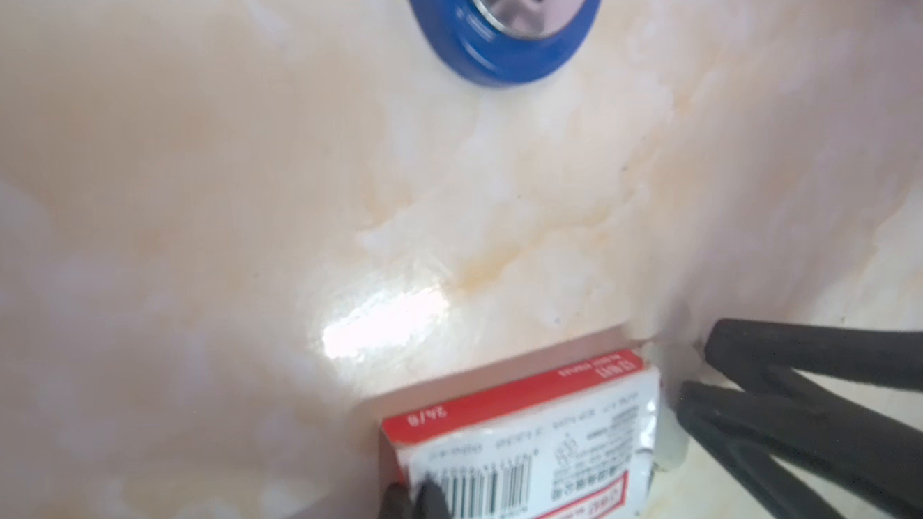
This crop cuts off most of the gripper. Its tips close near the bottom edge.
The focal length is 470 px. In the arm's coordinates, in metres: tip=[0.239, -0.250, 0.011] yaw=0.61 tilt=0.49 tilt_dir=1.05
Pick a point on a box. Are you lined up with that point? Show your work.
Box: pixel (526, 462)
Going straight down, the gripper lands at: (394, 491)
Gap right in the picture ≈ 0.025 m
Gap up in the picture ≈ 0.007 m
Picture right, in the arm's axes = (cos(yaw), sin(yaw)) = (cos(0.61), sin(0.61)) = (0.820, 0.573)
Picture up, in the arm's axes = (-sin(yaw), cos(yaw)) = (-0.573, 0.820)
Move = gap right × picture right + gap up × picture up = 0.025 × (0.820, 0.573) + 0.007 × (-0.573, 0.820) = (0.016, 0.020) m
Target = tip + move = (0.239, -0.250) + (0.016, 0.020) = (0.255, -0.230) m
Length of the move = √(0.016² + 0.020²) = 0.026 m
Lined up (within 0.02 m)? 0.026 ≥ 0.02, so no
